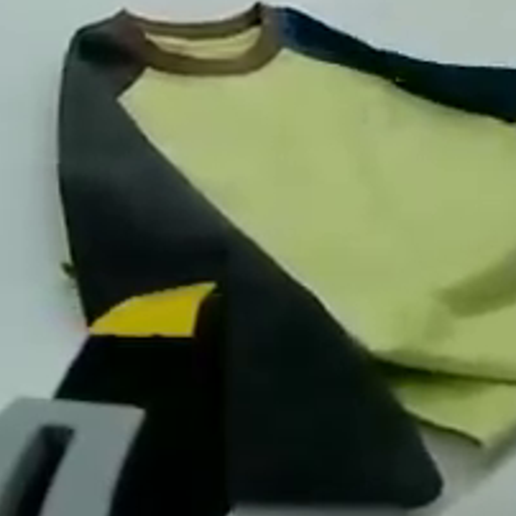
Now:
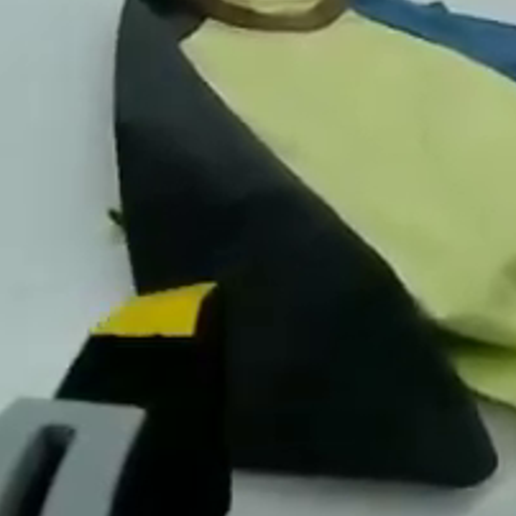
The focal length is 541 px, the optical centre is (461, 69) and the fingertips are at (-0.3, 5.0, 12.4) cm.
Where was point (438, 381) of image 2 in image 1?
[378, 410]
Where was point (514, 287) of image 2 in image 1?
[452, 313]
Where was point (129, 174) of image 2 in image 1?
[74, 227]
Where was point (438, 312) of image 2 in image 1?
[372, 345]
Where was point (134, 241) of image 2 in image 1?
[84, 289]
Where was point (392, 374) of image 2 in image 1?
[331, 404]
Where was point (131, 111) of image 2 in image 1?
[73, 166]
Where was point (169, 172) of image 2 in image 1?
[112, 223]
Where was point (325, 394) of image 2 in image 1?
[269, 426]
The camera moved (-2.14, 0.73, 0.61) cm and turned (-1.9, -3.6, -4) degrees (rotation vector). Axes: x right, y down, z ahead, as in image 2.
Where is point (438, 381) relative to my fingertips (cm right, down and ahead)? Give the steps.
In image 1: (378, 410)
Lens distortion: too large to triangulate
Estimated depth ≈ 16.9 cm
Right of the camera ≈ -0.8 cm
Down from the camera ≈ 11.1 cm
Offset = (right, down, depth) - fingertips = (-0.8, 11.1, 16.9) - (-0.3, 5.0, 12.4) = (-0.5, 6.1, 4.5) cm
Between the fingers? no
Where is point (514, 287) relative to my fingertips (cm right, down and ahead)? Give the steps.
In image 1: (452, 313)
Lens distortion: too large to triangulate
Estimated depth ≈ 21.7 cm
Right of the camera ≈ 2.3 cm
Down from the camera ≈ 9.3 cm
Offset = (right, down, depth) - fingertips = (2.3, 9.3, 21.7) - (-0.3, 5.0, 12.4) = (2.6, 4.3, 9.3) cm
Between the fingers? no
